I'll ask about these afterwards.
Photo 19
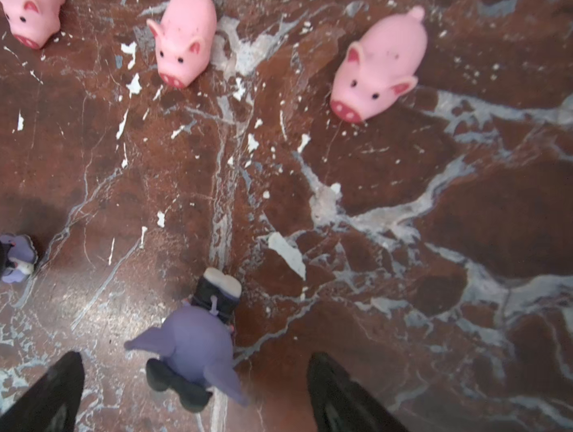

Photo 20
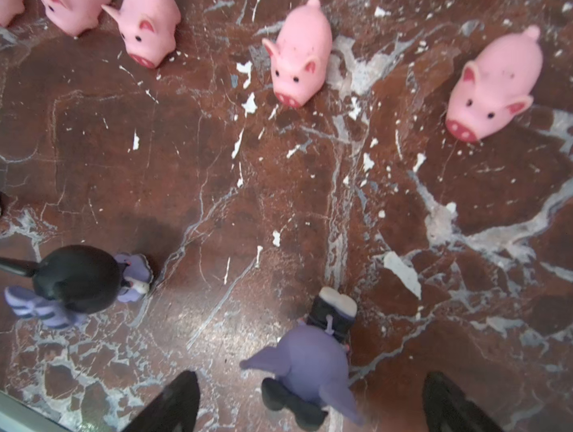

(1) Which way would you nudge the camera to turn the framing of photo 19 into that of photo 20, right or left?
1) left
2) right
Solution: 1
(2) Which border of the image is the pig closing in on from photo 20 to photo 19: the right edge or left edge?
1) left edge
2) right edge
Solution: 1
